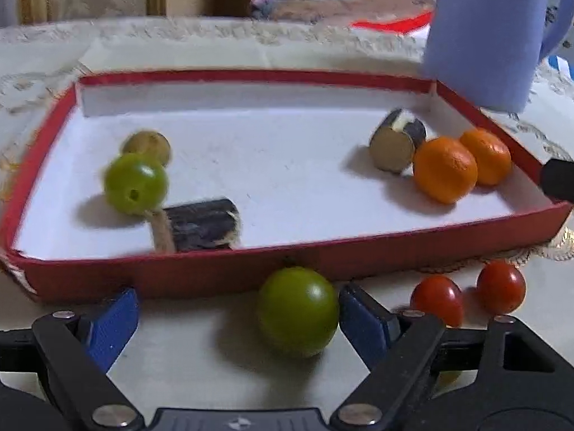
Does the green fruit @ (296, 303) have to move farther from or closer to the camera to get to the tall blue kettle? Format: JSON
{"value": "farther"}
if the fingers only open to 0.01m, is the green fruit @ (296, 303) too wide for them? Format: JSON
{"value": true}
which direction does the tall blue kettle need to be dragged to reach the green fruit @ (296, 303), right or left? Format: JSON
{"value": "left"}
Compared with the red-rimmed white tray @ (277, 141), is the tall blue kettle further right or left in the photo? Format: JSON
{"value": "right"}
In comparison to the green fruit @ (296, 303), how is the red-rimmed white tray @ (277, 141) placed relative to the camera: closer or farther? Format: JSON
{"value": "farther"}
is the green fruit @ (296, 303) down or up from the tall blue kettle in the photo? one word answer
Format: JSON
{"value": "down"}
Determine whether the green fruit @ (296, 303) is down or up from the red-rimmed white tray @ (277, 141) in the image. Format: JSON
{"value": "down"}
